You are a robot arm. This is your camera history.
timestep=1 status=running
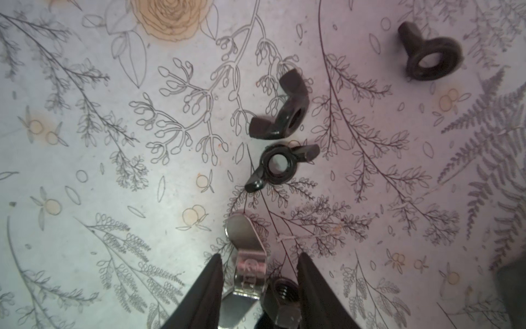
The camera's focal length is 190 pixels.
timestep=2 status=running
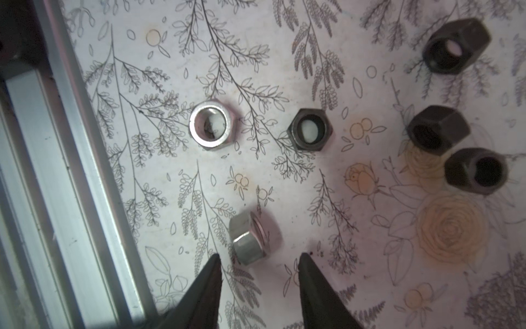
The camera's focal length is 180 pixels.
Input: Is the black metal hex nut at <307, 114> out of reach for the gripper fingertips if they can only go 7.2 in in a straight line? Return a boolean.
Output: False
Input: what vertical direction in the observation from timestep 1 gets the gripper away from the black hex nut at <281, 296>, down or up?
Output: Up
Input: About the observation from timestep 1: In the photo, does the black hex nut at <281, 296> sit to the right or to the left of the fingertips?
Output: Right
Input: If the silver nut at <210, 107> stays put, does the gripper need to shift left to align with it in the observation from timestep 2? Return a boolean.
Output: True
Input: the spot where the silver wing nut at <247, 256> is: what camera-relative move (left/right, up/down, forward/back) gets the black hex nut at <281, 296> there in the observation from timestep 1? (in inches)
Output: 0.7 in to the left / 0.9 in up / 0.1 in back
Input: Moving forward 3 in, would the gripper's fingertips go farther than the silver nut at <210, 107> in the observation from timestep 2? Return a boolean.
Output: True
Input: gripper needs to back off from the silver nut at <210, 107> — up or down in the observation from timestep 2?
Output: Down
